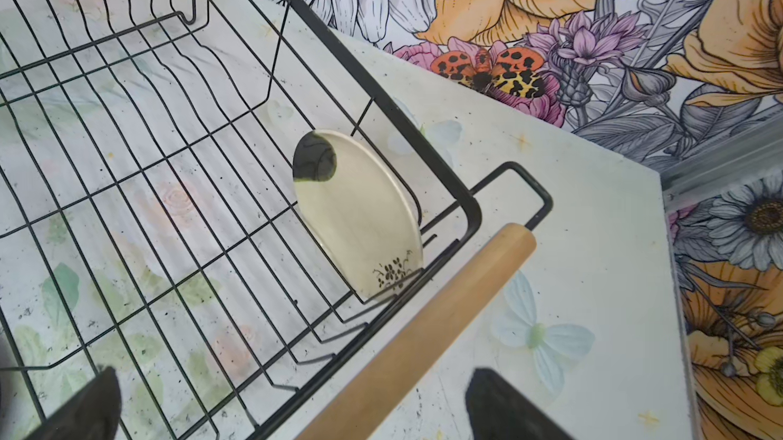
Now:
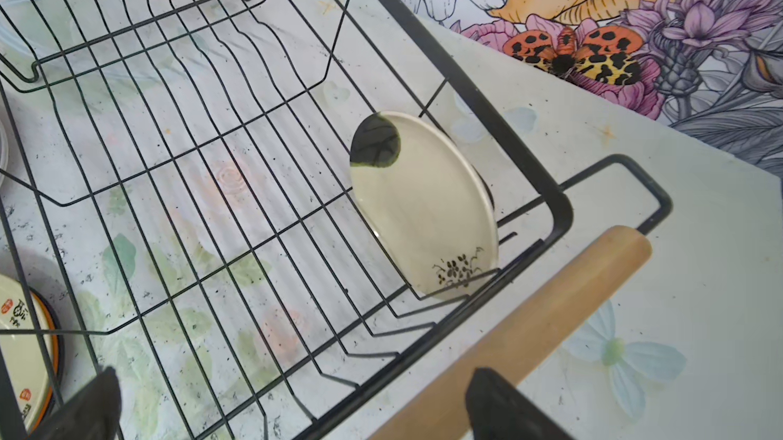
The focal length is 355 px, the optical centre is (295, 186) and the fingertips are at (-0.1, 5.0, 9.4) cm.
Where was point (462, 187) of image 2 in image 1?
[390, 197]
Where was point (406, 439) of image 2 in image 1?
[331, 431]
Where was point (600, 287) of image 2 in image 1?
[494, 278]
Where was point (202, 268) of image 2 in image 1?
[150, 291]
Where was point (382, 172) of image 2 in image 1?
[322, 185]
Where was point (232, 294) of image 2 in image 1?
[182, 315]
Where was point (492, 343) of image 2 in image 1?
[407, 334]
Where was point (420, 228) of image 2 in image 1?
[360, 237]
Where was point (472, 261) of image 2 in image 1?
[404, 263]
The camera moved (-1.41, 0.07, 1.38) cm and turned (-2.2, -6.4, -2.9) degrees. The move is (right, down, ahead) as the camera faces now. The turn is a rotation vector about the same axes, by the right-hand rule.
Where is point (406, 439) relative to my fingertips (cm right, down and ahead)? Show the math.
Same point in image 1: (331, 431)
Lens distortion: small
Corrected for the turn = (331, 431) rotated by (2.2, 6.4, 2.9) degrees = (358, 417)
Parallax in x = 358 − 406 = -48 px
Pixels from centre = 358 − 295 = 63 px
Depth = (focal length × move right − pixels from centre × move ahead) / parallax = (355 × (-1.41) − 63 × 1.38) / (-48) = (-500.55 − 86.94) / (-48) = -587.49 / (-48) = 12.2 cm
Right of the camera ≈ 3.9 cm
Down from the camera ≈ 8.1 cm
Offset = (right, down, depth) − fingertips = (3.9, 8.1, 12.2) − (-0.1, 5.0, 9.4) = (4.0, 3.1, 2.8) cm
Would the fingertips close on that exact spot? no
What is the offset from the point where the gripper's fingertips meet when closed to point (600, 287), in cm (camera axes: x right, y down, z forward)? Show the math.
Same point in image 1: (494, 278)
Lens distortion: small
Corrected for the turn = (494, 278) rotated by (2.2, 6.4, 2.9) degrees = (542, 281)
Parallax in x = 542 − 600 = -58 px
Pixels from centre = 542 − 295 = 247 px
Depth = (focal length × move right − pixels from centre × move ahead) / parallax = (355 × (-1.41) − 247 × 1.38) / (-58) = (-500.55 − 340.86) / (-58) = -841.41 / (-58) = 14.5 cm
Right of the camera ≈ 12.5 cm
Down from the camera ≈ 3.8 cm
Offset = (right, down, depth) − fingertips = (12.5, 3.8, 14.5) − (-0.1, 5.0, 9.4) = (12.6, -1.2, 5.1) cm
Would the fingertips close on that exact spot? no
